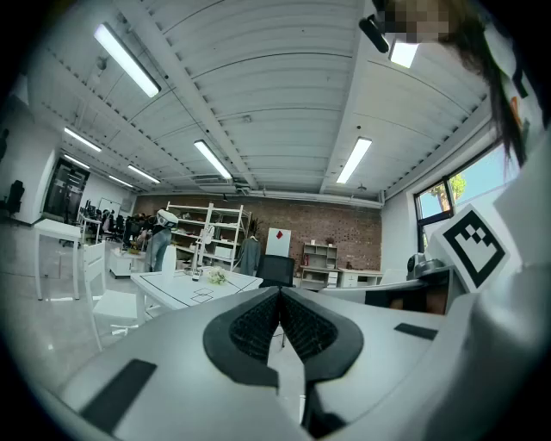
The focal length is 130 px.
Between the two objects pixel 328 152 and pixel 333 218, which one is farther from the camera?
pixel 333 218

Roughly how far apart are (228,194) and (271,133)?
2.612 meters

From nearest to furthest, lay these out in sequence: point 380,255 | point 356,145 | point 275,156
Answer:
point 356,145 → point 275,156 → point 380,255

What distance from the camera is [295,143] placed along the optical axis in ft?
6.686

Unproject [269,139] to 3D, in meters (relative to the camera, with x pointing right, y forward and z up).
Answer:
(-0.148, 2.020, 1.445)

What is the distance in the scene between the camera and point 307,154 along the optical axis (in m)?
2.274

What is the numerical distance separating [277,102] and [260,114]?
32.6cm

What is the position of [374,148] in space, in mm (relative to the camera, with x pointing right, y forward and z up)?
(1630, 1707, 1243)

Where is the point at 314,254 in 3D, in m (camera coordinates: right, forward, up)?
(0.954, 3.231, -0.825)

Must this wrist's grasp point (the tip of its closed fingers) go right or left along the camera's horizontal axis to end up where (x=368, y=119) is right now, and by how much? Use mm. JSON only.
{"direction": "right", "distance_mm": 1194}

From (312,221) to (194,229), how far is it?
141.81 inches

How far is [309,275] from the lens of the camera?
3176mm

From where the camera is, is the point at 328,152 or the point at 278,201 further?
the point at 278,201

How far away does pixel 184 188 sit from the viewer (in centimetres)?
431.9

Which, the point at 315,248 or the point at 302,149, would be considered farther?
the point at 315,248

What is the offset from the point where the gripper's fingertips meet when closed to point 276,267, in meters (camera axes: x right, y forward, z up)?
(-0.018, 1.499, -0.521)

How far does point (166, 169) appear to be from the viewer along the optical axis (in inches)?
124.68

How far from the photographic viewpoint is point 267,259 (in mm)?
1679

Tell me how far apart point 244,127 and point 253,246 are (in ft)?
8.088

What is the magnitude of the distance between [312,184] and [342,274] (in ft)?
7.842

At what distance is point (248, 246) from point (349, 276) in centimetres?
244.6

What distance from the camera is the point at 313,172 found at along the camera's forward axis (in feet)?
9.237

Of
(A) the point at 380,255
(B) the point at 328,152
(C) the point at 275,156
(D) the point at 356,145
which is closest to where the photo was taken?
(D) the point at 356,145

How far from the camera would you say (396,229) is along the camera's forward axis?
2569 mm

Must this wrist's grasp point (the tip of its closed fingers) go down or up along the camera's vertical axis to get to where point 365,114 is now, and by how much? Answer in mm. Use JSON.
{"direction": "up", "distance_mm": 1449}

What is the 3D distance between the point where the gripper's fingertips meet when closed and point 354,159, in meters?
2.196

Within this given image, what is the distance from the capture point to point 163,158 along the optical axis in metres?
2.488
